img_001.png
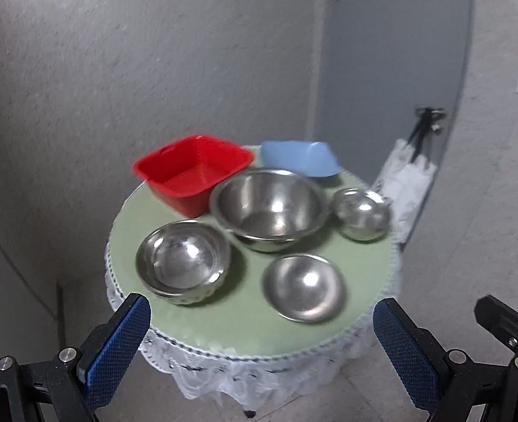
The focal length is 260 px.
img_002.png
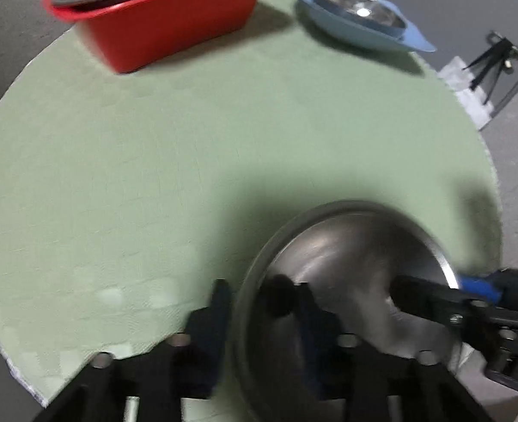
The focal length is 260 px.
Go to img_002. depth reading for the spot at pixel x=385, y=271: 15.4 cm
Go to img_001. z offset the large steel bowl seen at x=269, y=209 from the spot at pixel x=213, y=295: 18.8 cm
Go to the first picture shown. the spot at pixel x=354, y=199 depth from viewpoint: 67.0 cm
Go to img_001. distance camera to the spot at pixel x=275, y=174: 67.8 cm
